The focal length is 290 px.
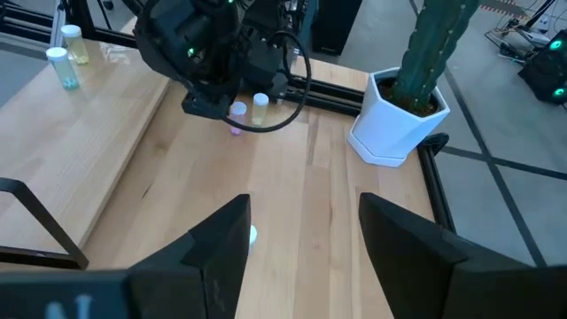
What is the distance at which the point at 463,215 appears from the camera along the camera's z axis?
167.9 cm

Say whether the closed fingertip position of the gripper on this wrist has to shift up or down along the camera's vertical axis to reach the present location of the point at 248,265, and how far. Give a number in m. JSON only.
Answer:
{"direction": "down", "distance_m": 0.130}

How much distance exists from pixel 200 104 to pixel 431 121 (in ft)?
1.197

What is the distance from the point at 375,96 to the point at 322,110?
0.172m

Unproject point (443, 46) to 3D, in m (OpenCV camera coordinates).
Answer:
(0.231, -0.158, 0.405)

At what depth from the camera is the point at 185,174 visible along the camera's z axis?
0.464m

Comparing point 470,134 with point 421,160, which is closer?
point 421,160

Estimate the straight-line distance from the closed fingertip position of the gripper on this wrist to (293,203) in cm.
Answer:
36.6

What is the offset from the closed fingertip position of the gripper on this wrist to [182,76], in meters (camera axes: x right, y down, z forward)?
(-0.118, -0.105, 0.197)

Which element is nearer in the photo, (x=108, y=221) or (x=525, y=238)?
(x=108, y=221)

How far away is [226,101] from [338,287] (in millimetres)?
300

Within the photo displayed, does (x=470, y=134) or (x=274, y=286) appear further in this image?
(x=470, y=134)

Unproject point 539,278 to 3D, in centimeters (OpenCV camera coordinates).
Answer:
(3.8, 1.8, 4.2)

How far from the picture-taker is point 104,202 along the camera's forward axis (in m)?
0.368

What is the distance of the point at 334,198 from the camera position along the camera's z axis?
1.620 ft

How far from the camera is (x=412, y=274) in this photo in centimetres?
7.5

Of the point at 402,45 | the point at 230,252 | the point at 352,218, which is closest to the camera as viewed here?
the point at 230,252

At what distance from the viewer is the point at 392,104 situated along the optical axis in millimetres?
499

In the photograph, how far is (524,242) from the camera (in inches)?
65.04

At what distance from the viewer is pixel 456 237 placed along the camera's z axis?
69 millimetres

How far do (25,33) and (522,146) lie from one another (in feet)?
9.858

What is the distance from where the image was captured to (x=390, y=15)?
3.390 meters

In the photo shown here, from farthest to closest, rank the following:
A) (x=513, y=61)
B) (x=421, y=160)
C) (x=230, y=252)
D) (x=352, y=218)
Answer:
(x=513, y=61), (x=421, y=160), (x=352, y=218), (x=230, y=252)

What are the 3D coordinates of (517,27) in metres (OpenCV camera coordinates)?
(3.041, -1.666, 3.646)

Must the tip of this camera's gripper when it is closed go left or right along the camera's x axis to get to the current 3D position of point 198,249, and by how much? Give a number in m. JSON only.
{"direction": "left", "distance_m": 0.029}

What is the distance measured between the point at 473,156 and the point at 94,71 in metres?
2.335

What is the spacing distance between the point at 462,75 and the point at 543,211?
1576 mm
